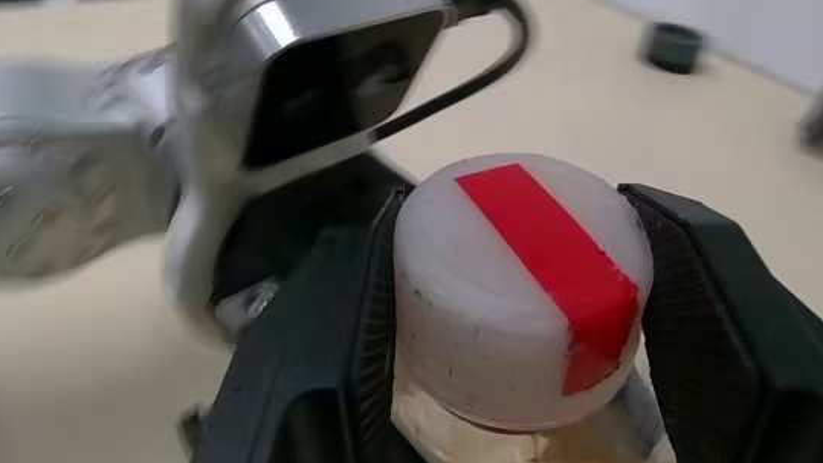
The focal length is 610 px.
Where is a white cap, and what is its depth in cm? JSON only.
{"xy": [524, 254], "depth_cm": 8.0}
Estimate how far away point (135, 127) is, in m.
0.178
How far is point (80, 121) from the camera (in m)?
0.173
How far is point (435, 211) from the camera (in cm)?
8.7
